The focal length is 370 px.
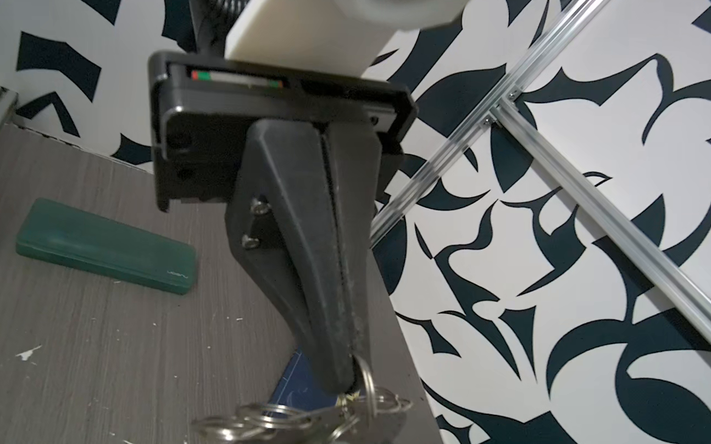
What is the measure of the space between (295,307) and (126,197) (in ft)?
1.713

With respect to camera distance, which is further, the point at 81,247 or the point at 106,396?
the point at 81,247

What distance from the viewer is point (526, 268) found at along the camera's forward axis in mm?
664

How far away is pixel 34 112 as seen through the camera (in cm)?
55.1

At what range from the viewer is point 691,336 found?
49.0 centimetres

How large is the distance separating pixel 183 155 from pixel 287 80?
44 mm

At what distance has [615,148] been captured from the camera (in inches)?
24.27

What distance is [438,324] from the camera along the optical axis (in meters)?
0.757

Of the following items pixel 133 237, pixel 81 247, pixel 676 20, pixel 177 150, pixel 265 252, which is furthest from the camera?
pixel 676 20

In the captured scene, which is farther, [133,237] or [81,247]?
[133,237]

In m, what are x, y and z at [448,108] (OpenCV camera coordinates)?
(0.182, -0.211, 0.784)

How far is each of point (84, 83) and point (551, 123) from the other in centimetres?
78.1

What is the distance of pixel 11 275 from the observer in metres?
0.365

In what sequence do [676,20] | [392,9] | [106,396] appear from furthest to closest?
1. [676,20]
2. [106,396]
3. [392,9]

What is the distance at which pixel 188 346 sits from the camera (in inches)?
17.42

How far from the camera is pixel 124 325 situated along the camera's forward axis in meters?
0.409

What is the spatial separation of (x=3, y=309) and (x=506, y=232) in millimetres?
735

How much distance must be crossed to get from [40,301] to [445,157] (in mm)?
743

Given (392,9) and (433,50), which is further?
(433,50)

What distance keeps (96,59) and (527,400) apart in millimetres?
829

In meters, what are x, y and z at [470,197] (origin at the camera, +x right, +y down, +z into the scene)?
(0.231, -0.044, 0.791)

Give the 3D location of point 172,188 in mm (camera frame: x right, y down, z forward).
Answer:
(-71, -12, 137)

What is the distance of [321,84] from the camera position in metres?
0.139
